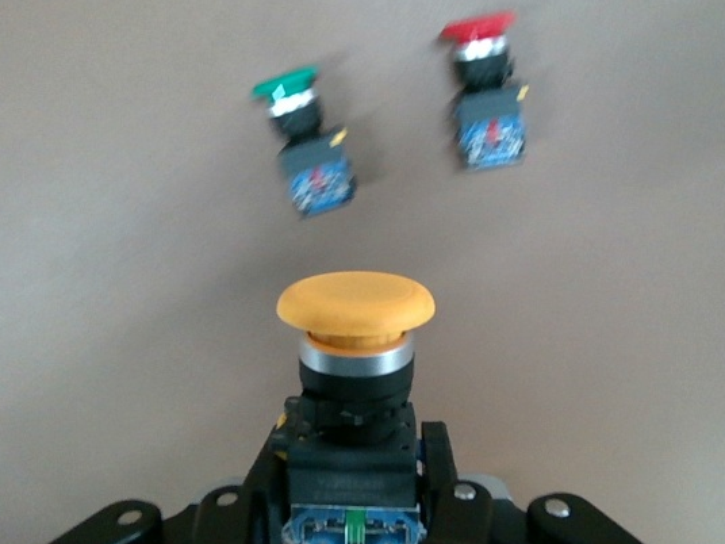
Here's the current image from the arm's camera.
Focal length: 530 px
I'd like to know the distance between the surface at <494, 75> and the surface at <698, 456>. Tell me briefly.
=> That's roughly 0.325 m.
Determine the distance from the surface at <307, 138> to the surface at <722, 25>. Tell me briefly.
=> That's roughly 0.243 m.
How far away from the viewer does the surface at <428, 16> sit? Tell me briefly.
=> Estimated at 0.290 m.
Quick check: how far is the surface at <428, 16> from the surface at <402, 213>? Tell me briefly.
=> roughly 0.116 m
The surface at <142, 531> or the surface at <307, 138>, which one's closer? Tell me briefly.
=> The surface at <142, 531> is closer to the camera.
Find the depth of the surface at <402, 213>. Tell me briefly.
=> The depth is 0.333 m.
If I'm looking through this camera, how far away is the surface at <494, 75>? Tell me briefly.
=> Roughly 0.276 m.
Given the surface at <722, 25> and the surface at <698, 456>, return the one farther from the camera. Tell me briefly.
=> The surface at <698, 456> is further.
